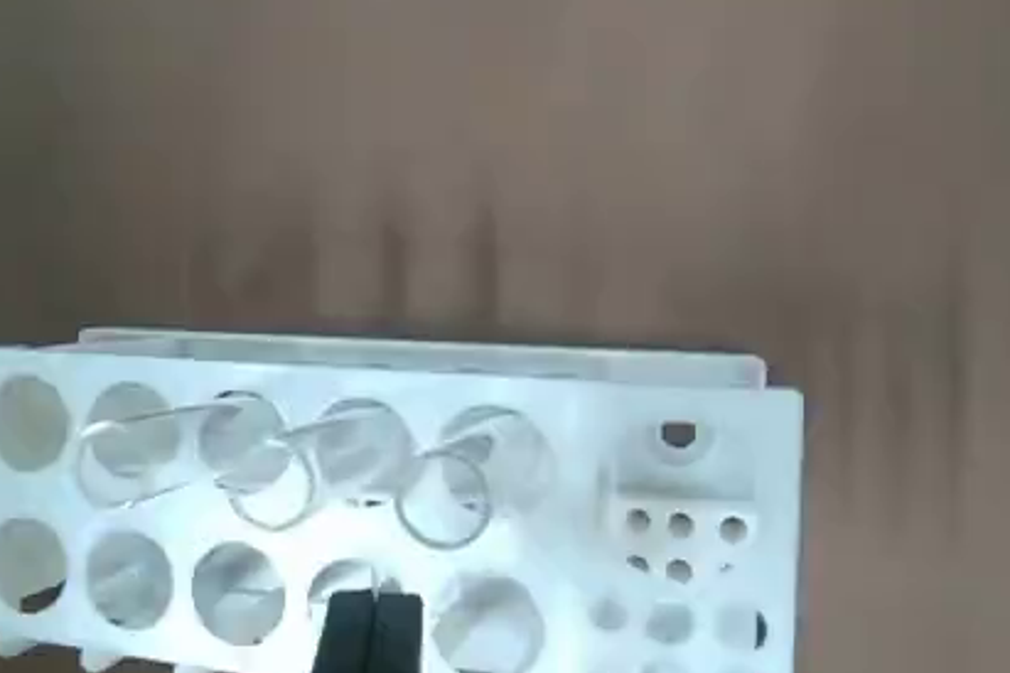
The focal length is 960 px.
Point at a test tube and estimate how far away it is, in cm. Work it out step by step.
Location: (487, 462)
Endpoints: (414, 537), (529, 422)
Apparent span = sqrt((529 - 414)^2 + (537 - 422)^2) = 163 px
Physical span: about 3.4 cm
Distance = focal length * physical span / apparent span = 960 * 3.4 / 163 = 20.0 cm
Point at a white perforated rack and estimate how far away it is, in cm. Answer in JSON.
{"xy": [618, 590], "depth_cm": 18.8}
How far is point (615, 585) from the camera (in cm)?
18.8
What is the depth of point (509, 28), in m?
0.289
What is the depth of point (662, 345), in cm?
27.7
